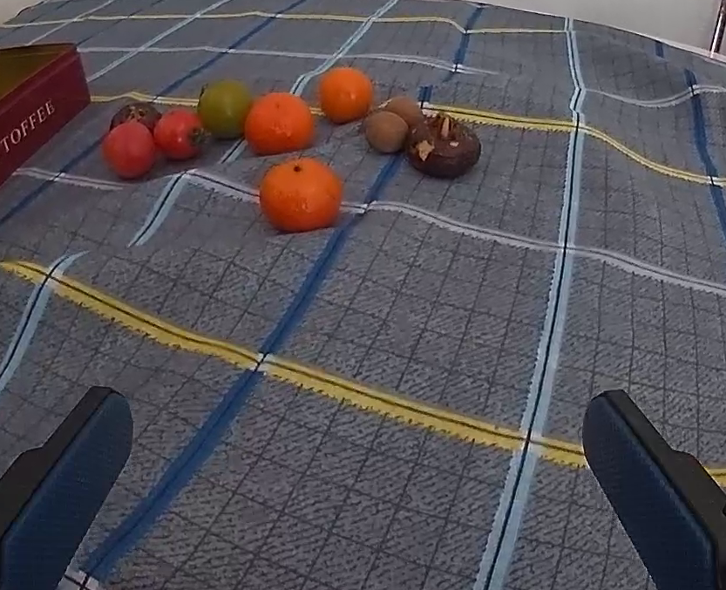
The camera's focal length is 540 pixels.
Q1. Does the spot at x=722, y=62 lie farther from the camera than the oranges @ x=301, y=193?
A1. Yes.

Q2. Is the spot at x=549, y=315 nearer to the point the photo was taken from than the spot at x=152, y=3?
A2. Yes.

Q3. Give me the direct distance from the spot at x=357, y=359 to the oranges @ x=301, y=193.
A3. ~8.6 cm.

